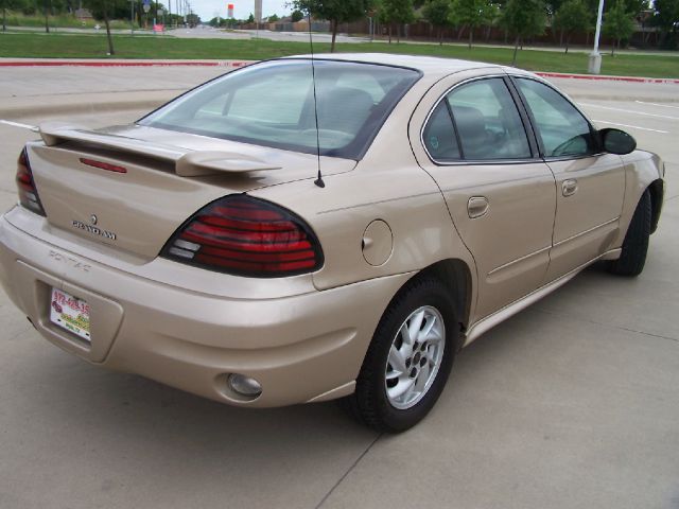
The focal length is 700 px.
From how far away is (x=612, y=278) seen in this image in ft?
16.9

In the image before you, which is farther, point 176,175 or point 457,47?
point 457,47

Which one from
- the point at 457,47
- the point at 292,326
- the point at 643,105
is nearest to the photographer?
the point at 292,326

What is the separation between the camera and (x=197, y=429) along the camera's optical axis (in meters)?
2.92

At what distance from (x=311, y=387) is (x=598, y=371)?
1.88 meters

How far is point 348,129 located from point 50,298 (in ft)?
4.42

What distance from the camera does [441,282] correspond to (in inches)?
117

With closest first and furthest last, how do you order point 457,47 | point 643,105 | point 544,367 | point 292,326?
point 292,326, point 544,367, point 643,105, point 457,47

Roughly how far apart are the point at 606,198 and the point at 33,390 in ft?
10.9

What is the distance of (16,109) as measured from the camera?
10.7 metres

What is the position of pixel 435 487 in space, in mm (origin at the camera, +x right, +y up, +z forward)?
(359, -872, 2613)

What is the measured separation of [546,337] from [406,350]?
151cm

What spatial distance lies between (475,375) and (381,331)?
3.54 ft

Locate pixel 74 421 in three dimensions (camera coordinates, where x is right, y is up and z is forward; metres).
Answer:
(-1.11, -0.70, 2.93)

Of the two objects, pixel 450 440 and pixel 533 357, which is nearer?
pixel 450 440

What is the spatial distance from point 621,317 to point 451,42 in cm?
6707

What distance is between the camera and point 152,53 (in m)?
29.2

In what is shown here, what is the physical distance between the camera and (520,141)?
355 cm

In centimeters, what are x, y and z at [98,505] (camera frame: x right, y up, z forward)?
(-84, -87, 243)

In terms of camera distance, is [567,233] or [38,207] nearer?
[38,207]

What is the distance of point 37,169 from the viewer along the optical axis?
281 centimetres

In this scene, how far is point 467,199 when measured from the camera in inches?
117

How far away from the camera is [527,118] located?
364 cm
